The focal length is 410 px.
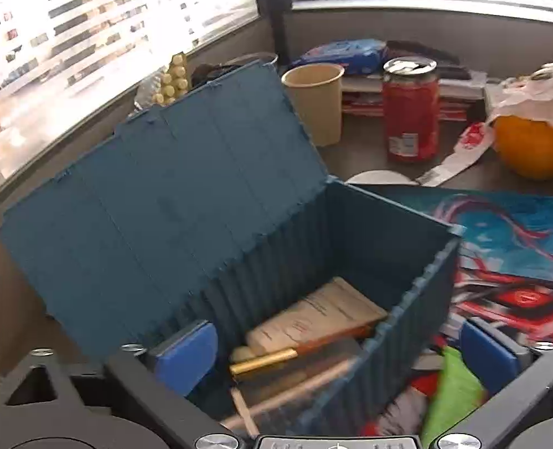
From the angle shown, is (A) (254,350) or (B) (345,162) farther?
(B) (345,162)

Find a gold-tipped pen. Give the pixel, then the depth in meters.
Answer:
(264,362), 0.258 meters

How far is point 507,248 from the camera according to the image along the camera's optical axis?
1.111 ft

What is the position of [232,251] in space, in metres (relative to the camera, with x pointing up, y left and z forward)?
(-0.017, 0.028, 0.263)

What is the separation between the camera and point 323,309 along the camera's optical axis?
0.978 ft

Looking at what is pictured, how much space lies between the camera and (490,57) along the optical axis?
555 mm

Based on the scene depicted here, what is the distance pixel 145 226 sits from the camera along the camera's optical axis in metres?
0.232

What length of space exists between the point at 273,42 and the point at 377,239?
55.3cm

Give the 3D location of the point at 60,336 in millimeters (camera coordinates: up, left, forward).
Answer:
(-111, 222, 368)

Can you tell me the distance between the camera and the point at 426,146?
1.471 feet

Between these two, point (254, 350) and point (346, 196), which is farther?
point (346, 196)

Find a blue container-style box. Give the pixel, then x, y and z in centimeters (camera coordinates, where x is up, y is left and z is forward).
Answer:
(382,240), at (-1.2, -7.8, 29.5)

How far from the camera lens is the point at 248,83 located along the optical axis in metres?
0.271

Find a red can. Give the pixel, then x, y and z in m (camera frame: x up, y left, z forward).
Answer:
(410, 110), at (0.125, -0.143, 0.420)

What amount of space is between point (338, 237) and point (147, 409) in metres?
0.269

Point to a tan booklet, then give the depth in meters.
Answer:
(322, 312), 0.297 meters

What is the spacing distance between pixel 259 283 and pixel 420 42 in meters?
0.523

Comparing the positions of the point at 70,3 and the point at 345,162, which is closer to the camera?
the point at 70,3

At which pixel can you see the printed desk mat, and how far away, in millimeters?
(549, 251), 323 millimeters

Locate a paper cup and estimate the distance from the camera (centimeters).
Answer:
[314,102], 49.0 centimeters

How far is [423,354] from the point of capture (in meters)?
0.282

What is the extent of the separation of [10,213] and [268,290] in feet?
0.599

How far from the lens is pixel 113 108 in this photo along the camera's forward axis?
45.7 centimetres
